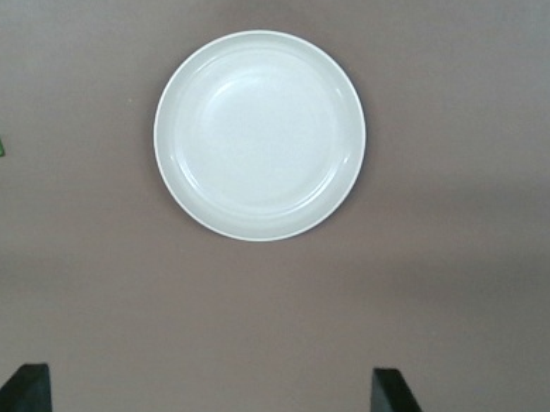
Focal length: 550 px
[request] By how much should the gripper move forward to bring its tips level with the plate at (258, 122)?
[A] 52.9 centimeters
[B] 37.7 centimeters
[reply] B
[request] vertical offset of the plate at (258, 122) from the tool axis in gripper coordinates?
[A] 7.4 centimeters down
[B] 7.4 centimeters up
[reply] B
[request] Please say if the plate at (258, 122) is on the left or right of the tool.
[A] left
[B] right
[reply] B
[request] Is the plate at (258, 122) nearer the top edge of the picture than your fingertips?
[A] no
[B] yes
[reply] B
